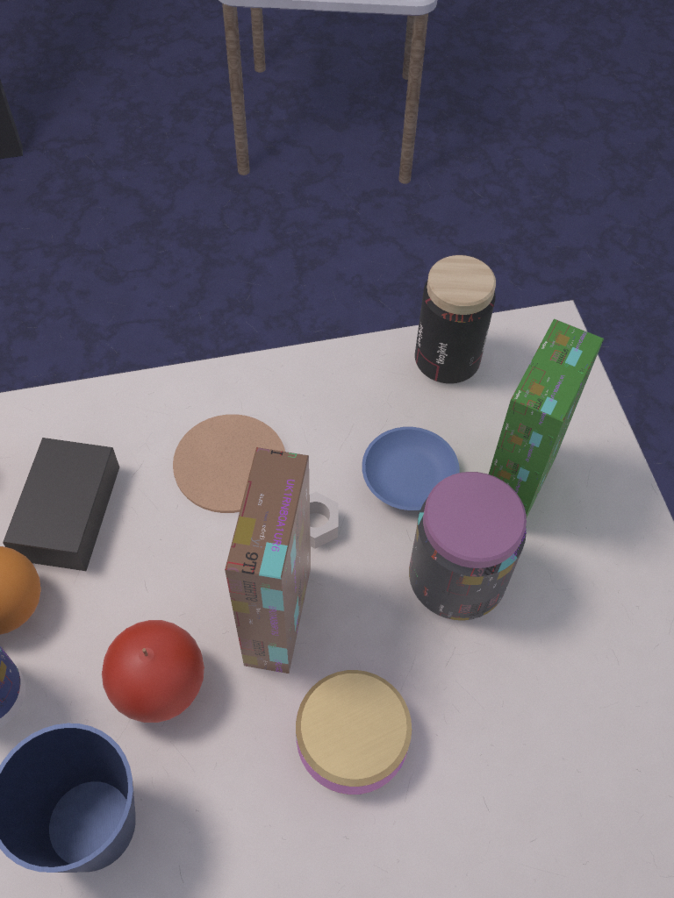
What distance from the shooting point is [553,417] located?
2.206 feet

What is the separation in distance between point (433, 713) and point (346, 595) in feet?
0.387

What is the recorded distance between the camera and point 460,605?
0.742m

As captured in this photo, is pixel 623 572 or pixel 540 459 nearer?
pixel 540 459

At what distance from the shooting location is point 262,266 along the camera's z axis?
2090 millimetres

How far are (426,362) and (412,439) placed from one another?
0.256 feet

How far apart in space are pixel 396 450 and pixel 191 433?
185 millimetres

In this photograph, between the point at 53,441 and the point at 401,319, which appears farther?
the point at 401,319

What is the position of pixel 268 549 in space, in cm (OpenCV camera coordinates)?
(-4.3, 6.4, 60.4)

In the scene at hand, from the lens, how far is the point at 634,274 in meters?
2.094

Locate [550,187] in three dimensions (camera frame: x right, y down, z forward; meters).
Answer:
(0.502, -0.615, 2.236)

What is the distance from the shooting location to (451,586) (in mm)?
717

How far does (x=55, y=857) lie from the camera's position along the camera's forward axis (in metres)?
0.661

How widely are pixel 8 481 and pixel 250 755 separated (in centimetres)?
32.5

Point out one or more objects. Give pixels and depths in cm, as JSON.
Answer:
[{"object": "box", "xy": [543, 409], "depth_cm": 67.5}, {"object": "can", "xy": [353, 731], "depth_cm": 69.0}]

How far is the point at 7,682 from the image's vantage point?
69.5 centimetres

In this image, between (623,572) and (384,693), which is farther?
(623,572)

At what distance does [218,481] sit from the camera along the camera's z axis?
0.834 m
